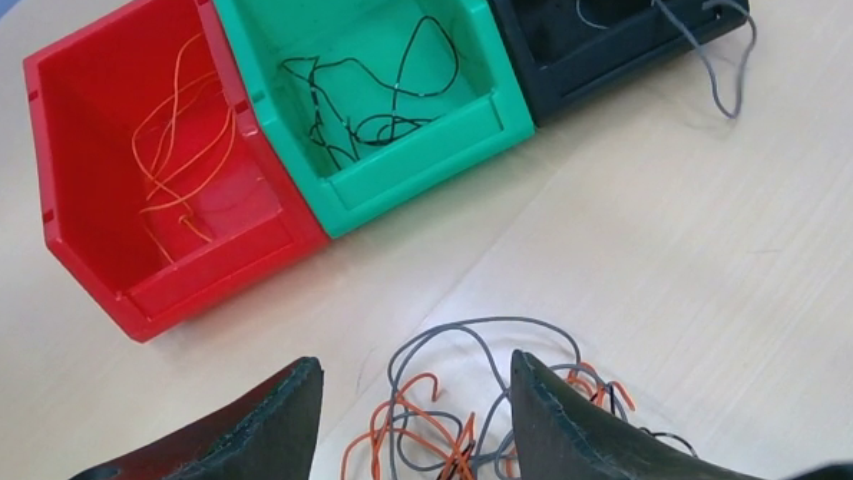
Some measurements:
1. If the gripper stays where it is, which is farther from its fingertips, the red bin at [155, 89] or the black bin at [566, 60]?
red bin
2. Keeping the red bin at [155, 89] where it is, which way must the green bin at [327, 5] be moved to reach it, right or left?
left
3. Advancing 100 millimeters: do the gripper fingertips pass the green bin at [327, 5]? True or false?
false
